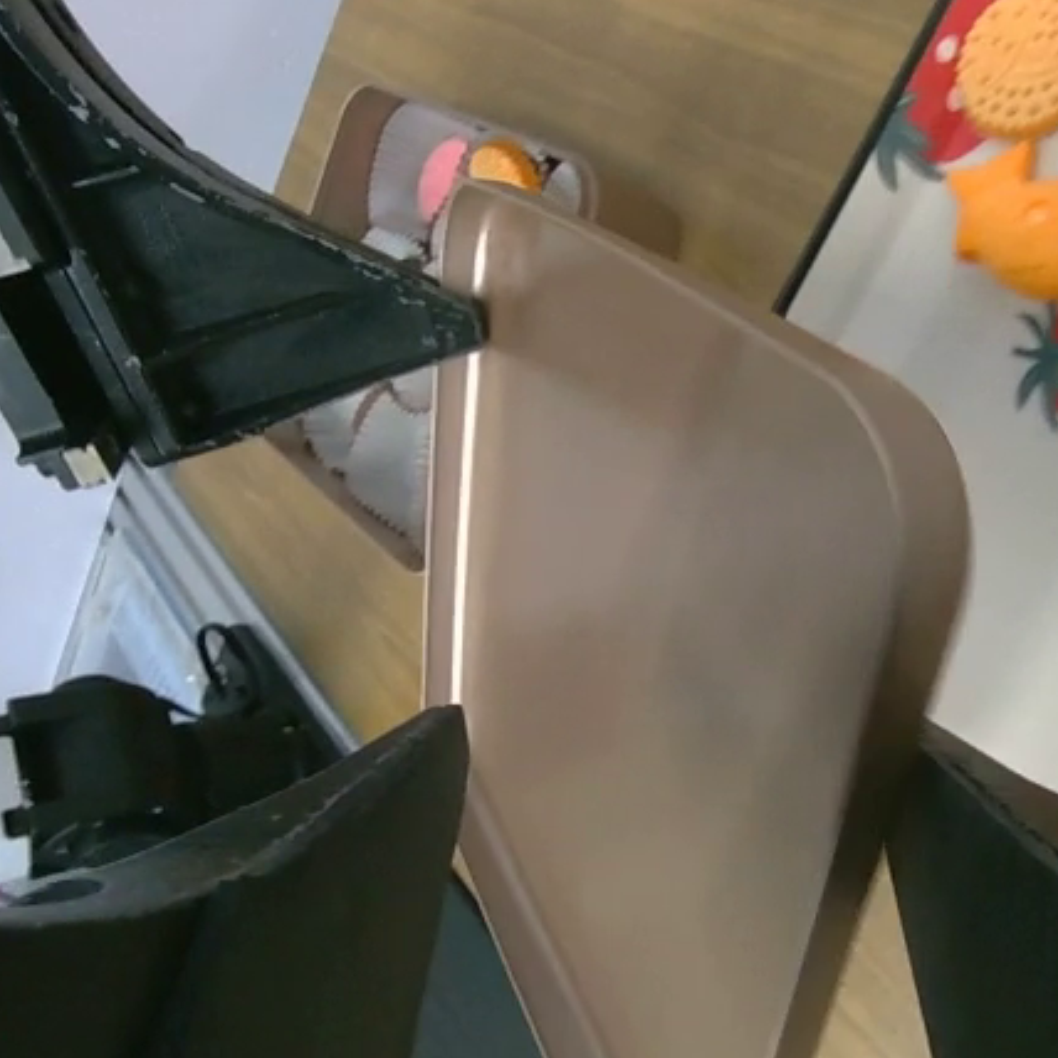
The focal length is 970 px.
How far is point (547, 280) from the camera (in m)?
0.217
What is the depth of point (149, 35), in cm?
56.3
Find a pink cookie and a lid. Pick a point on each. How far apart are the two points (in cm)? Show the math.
Pink cookie: at (448, 147), depth ≈ 46.0 cm
Lid: at (700, 517), depth ≈ 16.6 cm
Offset in the image plane ≈ 22.5 cm
Depth offset = 46.0 - 16.6 = 29.4 cm
Total distance = √(offset in the image plane² + depth offset²) = √(22.5² + 29.4²) = 37.0 cm
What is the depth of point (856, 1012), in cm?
34.2
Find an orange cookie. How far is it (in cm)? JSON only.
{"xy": [1036, 53], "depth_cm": 29.3}
